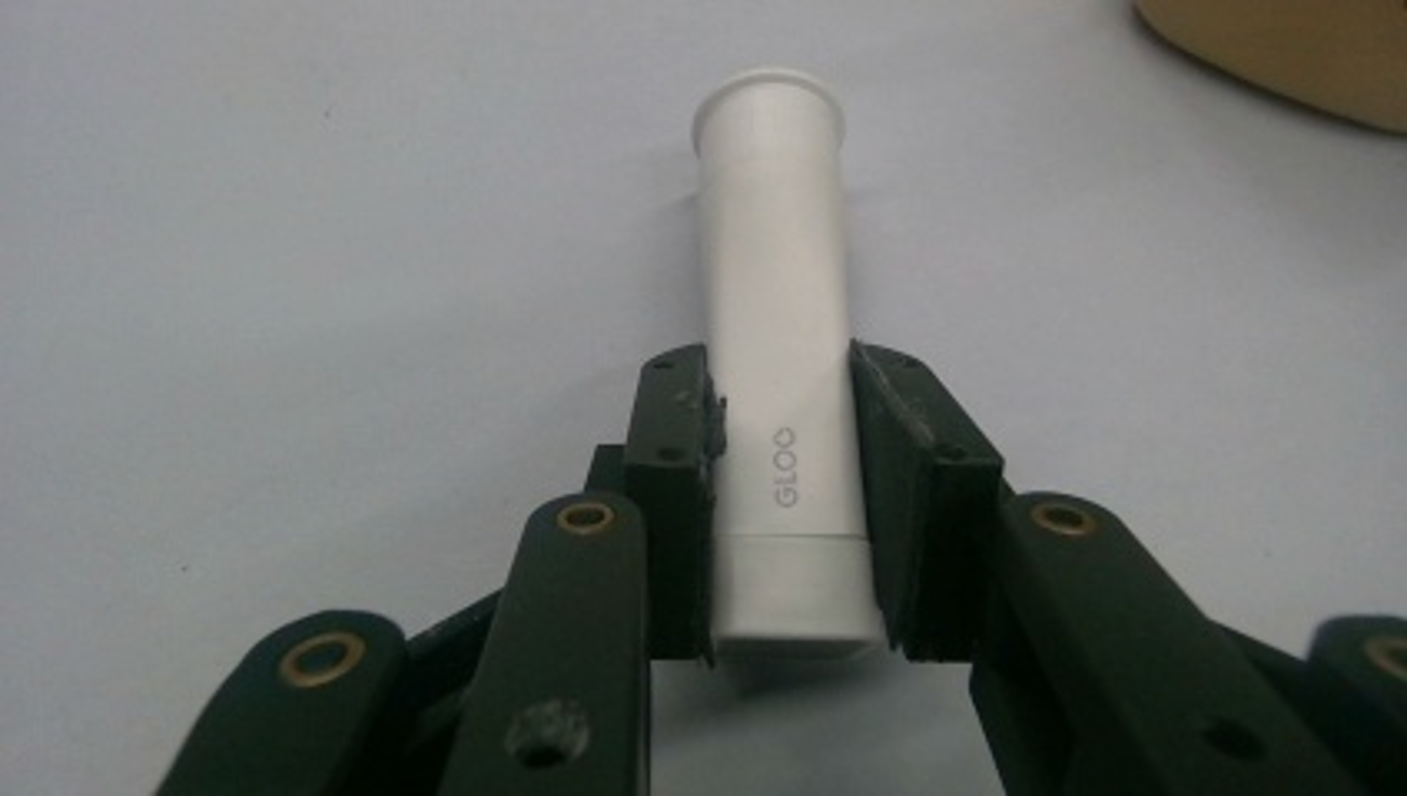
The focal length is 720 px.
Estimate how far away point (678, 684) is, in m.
0.10
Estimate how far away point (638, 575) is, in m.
0.06
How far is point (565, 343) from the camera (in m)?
0.12
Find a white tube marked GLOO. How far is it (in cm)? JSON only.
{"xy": [778, 333], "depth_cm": 8.7}
